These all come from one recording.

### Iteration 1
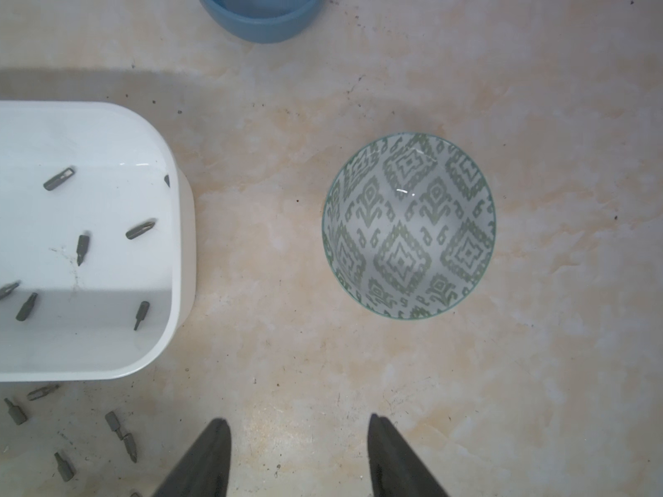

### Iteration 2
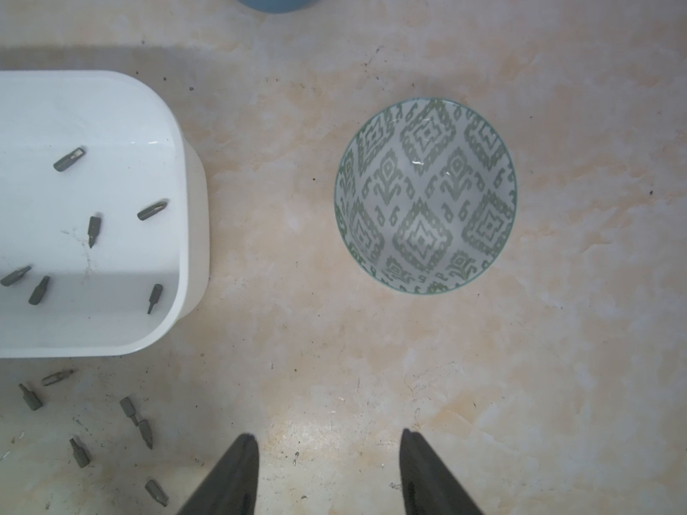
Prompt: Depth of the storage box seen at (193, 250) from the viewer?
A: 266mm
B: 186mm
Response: B

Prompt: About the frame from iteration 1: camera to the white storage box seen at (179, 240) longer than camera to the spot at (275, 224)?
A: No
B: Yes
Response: A

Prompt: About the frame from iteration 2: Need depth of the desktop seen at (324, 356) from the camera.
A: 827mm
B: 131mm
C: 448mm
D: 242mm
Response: D

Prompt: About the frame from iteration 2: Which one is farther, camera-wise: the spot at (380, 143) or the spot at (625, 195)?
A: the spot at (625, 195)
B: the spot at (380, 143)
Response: A

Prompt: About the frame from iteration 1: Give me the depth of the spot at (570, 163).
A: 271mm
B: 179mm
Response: A

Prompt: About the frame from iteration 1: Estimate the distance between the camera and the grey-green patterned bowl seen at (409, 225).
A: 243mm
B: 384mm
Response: A

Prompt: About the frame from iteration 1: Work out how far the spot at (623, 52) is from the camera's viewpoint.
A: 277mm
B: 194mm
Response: A

